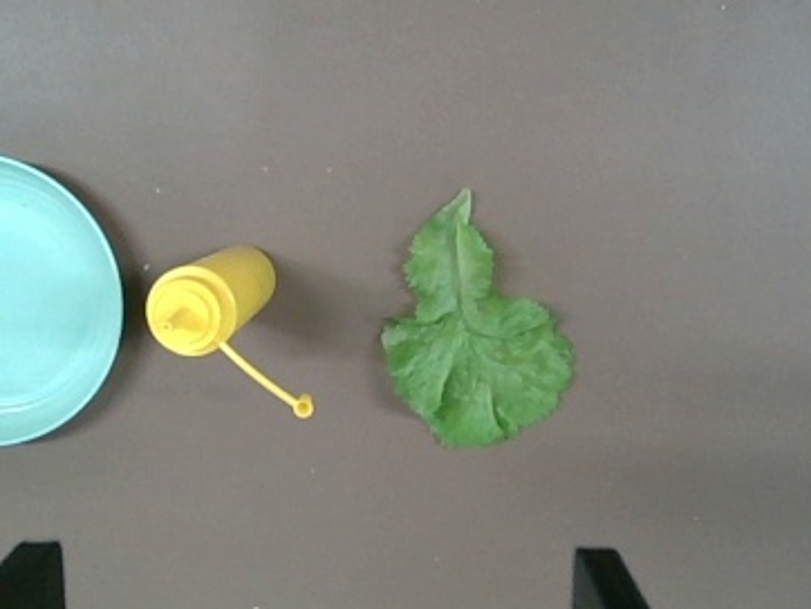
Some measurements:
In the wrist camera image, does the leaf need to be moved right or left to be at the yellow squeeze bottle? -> Left
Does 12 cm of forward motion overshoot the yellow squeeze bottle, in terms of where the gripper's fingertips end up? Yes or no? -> No
